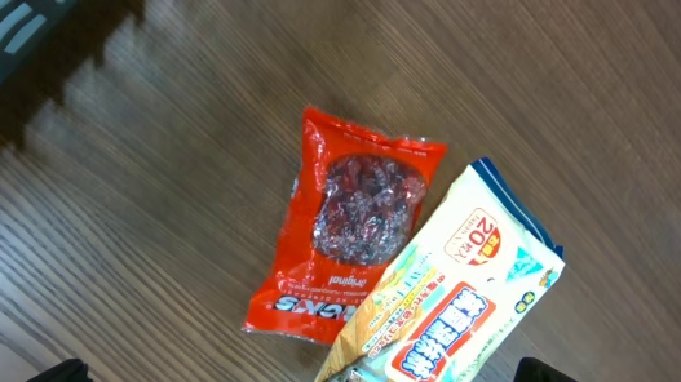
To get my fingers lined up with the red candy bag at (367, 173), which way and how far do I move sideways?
right 42 mm
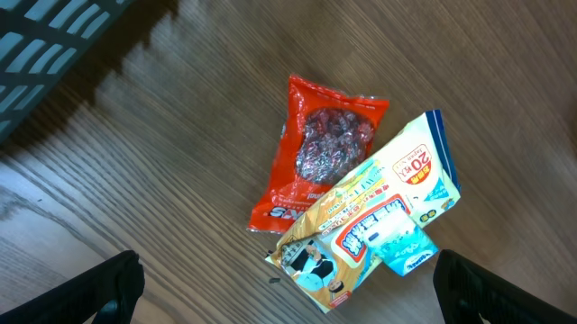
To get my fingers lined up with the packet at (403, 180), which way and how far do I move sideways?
right 112 mm
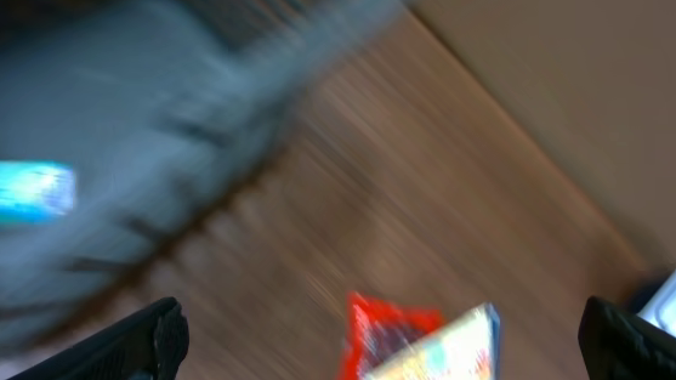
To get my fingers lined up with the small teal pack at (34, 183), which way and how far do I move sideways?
left 280 mm
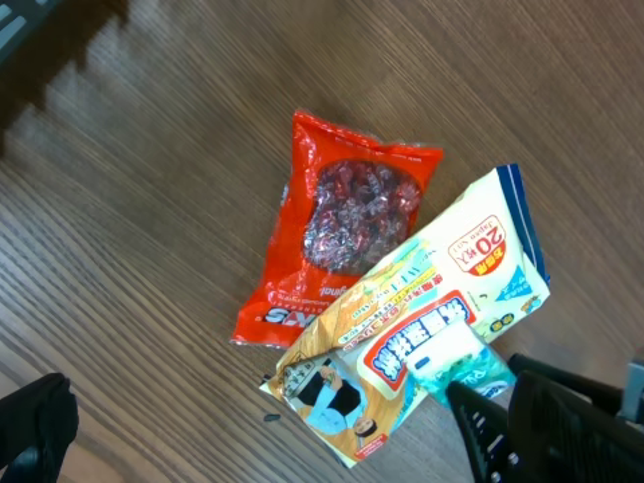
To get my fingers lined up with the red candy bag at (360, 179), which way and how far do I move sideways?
right 42 mm
